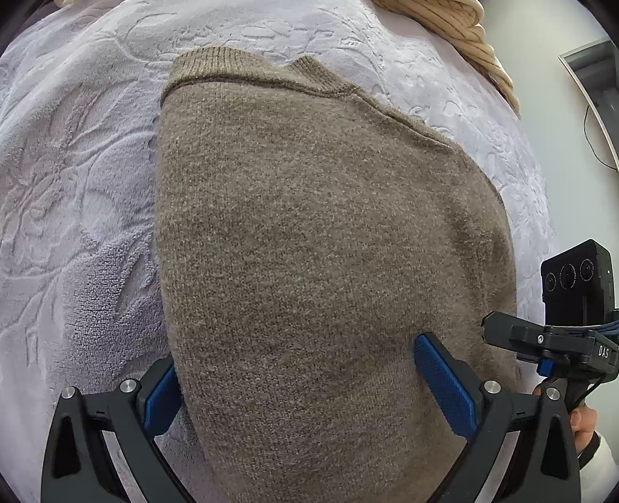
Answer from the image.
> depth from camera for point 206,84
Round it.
Approx. 9 cm
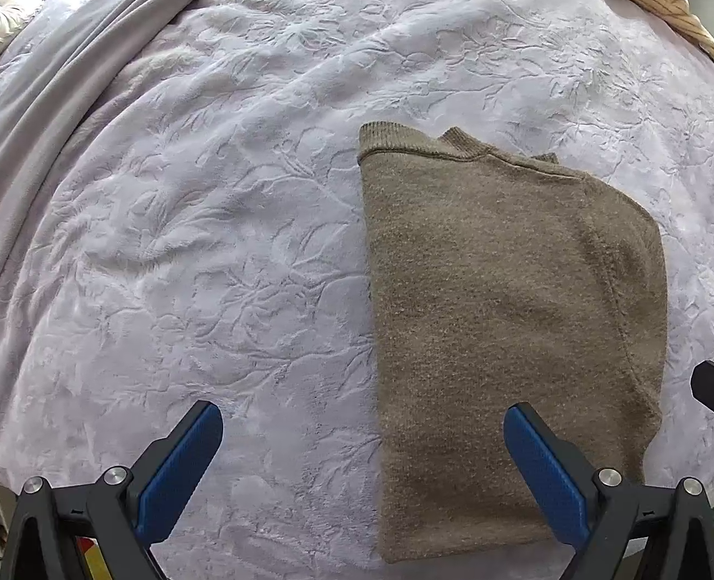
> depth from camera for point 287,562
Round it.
Approx. 20 cm
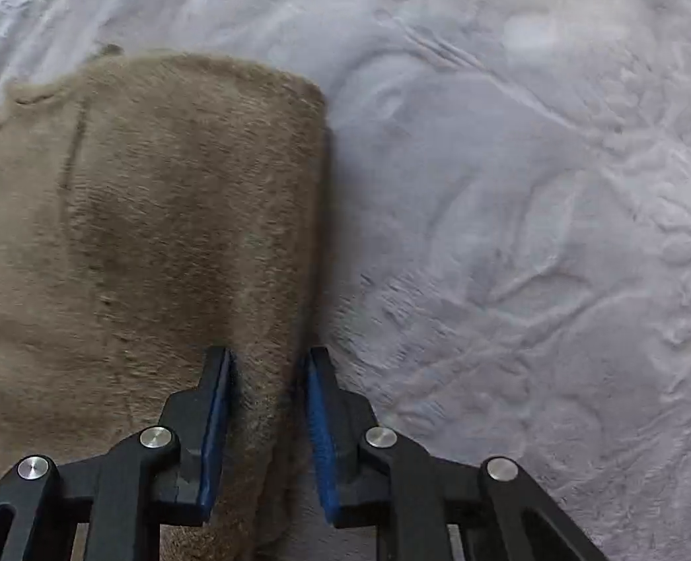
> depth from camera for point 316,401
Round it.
Approx. 9 cm
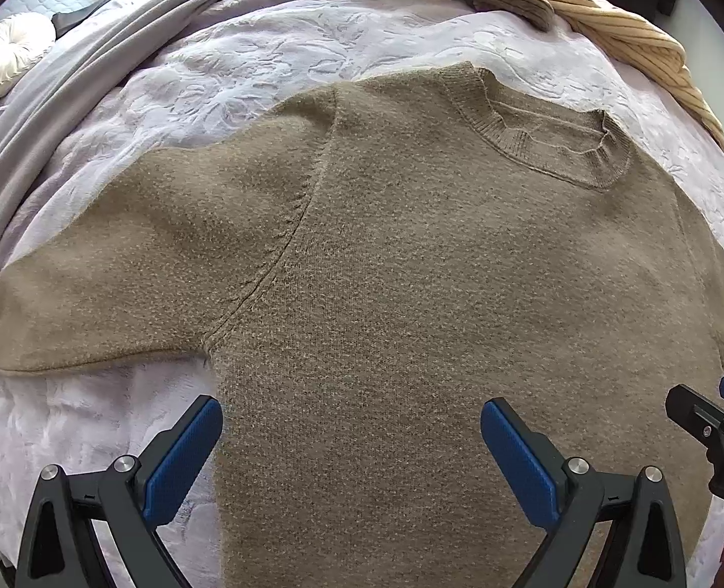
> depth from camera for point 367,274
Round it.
Approx. 16 cm
